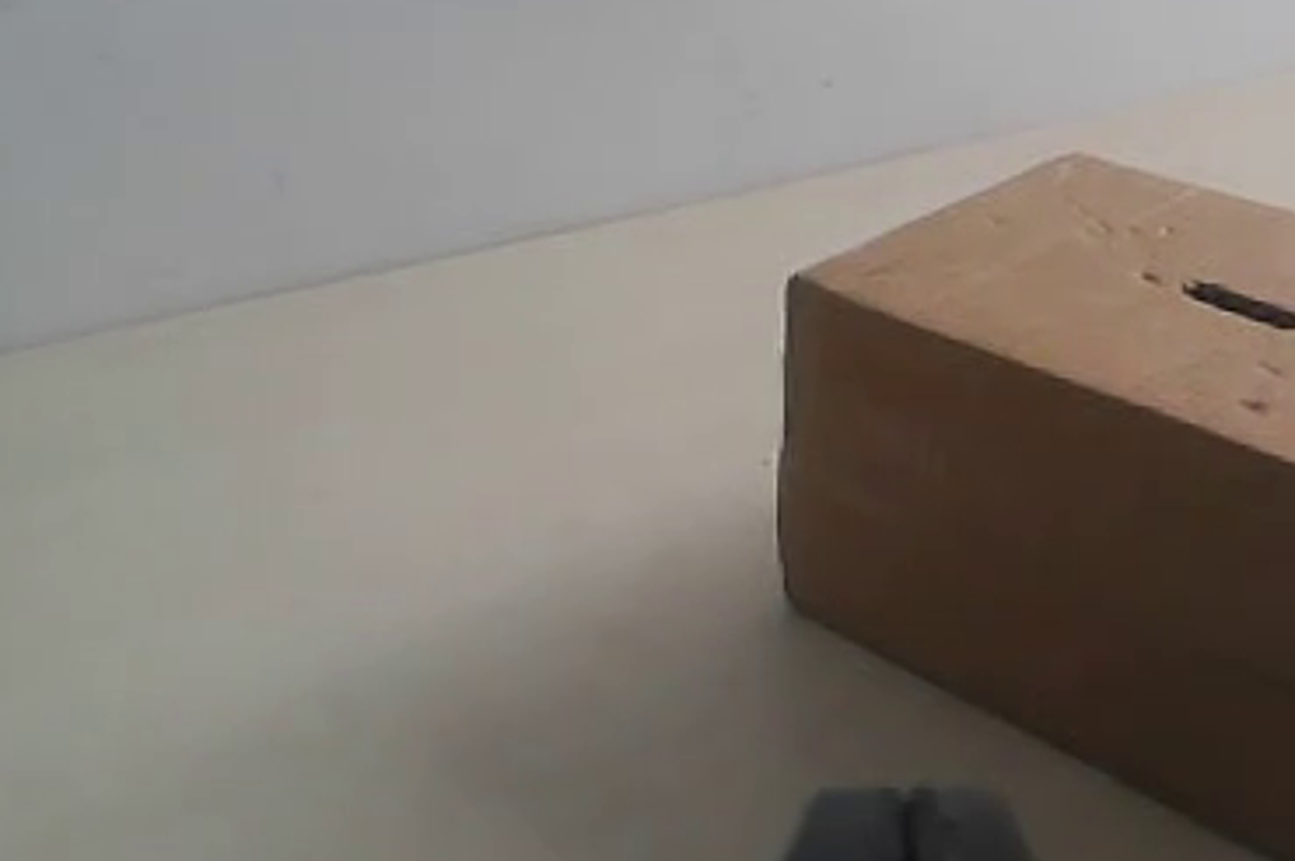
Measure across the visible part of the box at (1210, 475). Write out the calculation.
Actual size ≈ 16.4 cm
Edges: (1126, 779), (1284, 213)
Apparent size = √((1284 - 1126)² + (779 - 213)²) = 588 px
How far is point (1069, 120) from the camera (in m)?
0.874
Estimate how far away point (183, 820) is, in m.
0.417
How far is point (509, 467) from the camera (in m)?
0.565
